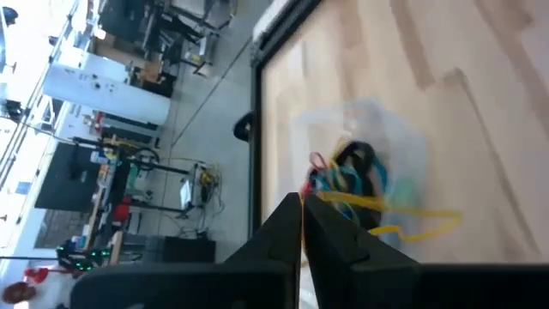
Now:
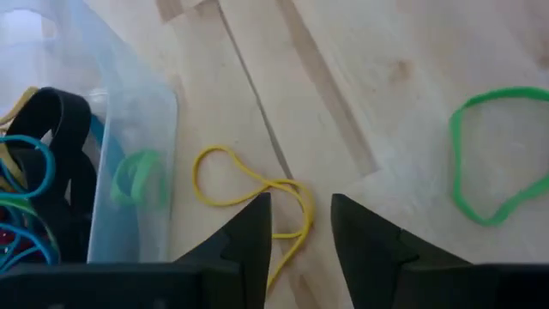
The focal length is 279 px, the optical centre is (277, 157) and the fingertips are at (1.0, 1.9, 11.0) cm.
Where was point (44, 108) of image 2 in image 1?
[352, 151]
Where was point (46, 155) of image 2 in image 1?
[356, 177]
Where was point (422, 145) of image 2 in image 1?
out of view
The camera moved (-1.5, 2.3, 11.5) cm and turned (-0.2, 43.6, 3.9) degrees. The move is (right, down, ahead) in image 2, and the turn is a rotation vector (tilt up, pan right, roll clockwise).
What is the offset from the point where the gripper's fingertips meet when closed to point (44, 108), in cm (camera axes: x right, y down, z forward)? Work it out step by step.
Same point in image 1: (352, 151)
Lens distortion: small
Corrected for the turn = (352, 151) rotated by (0.2, -43.6, -3.9) degrees = (125, 152)
Shift in x = 125 - 44 = 81 px
Pixels from centre = 125 - 277 = -152 px
Depth = (focal length × move right - pixels from centre × move ahead) / shift = (279 × (-1.5) - (-152) × 11.5) / 81 = (-418.5 - (-1748)) / 81 = 1329.5 / 81 = 16.4 cm
Right of the camera ≈ -13.9 cm
Down from the camera ≈ -2.9 cm
Offset = (right, down, depth) - fingertips = (-13.9, -2.9, 16.4) - (1.0, 1.9, 11.0) = (-14.9, -4.8, 5.4) cm
Would the fingertips close on that exact spot? no
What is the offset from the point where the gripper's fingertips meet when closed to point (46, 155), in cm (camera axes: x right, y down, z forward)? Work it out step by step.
Same point in image 1: (356, 177)
Lens distortion: small
Corrected for the turn = (356, 177) rotated by (0.2, -43.6, -3.9) degrees = (132, 180)
Shift in x = 132 - 46 = 86 px
Pixels from centre = 132 - 277 = -145 px
Depth = (focal length × move right - pixels from centre × move ahead) / shift = (279 × (-1.5) - (-145) × 11.5) / 86 = (-418.5 - (-1667.5)) / 86 = 1249 / 86 = 14.5 cm
Right of the camera ≈ -12.2 cm
Down from the camera ≈ -0.1 cm
Offset = (right, down, depth) - fingertips = (-12.2, -0.1, 14.5) - (1.0, 1.9, 11.0) = (-13.2, -2.0, 3.5) cm
Would the fingertips close on that exact spot? no
